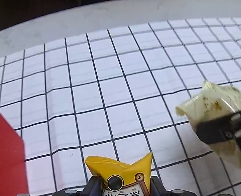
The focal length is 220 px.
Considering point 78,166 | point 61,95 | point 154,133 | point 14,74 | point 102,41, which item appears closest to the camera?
point 78,166

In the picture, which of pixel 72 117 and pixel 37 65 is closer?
pixel 72 117

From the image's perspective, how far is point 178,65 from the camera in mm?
323

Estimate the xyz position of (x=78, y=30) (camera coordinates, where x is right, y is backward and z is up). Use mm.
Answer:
(-77, -386, 125)

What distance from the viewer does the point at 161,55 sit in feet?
1.103

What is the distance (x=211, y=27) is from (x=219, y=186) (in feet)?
0.999

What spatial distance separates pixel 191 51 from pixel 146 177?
262 millimetres

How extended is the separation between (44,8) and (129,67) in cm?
190.3

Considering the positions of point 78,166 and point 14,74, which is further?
point 14,74

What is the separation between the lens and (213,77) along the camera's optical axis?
308mm

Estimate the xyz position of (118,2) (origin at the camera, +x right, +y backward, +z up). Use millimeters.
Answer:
(-5, -451, 213)

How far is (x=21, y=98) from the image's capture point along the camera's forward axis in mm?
293

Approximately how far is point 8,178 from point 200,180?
198 millimetres

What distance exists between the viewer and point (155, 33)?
14.64 inches

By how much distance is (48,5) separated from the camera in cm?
190.5

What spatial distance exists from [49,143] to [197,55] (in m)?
0.259

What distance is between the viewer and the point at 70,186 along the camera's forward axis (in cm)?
21.6

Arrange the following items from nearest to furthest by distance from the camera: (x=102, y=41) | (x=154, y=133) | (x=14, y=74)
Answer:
(x=154, y=133) < (x=14, y=74) < (x=102, y=41)

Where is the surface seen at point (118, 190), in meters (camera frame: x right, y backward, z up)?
(-0.001, -0.137, -0.062)

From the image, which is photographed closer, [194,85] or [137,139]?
[137,139]

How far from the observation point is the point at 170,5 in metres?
0.439

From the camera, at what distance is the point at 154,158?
9.18 inches

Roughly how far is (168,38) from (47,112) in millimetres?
233
